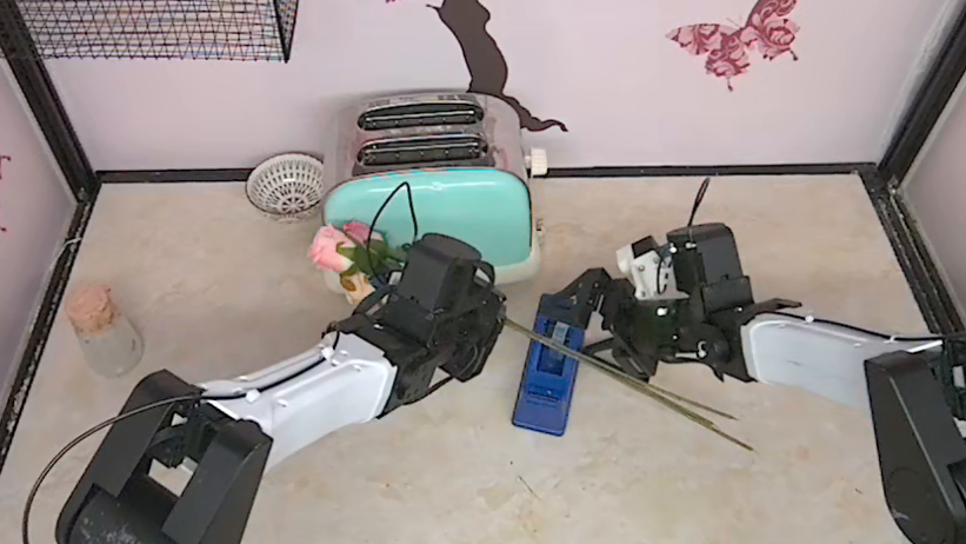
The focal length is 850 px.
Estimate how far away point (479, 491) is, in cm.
93.1
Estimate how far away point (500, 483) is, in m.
0.94
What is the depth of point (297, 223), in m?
1.14
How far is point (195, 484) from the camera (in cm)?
49.5
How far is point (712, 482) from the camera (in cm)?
94.1
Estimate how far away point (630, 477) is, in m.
0.94
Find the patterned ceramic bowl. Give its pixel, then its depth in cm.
(285, 183), 119.2 cm
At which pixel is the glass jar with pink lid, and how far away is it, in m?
(112, 342), 0.985 m
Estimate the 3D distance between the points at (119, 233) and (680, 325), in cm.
75.9
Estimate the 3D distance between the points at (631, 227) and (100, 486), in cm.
82.2
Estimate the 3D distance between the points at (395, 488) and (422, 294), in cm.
30.1
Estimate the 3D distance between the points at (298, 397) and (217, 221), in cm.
66.8
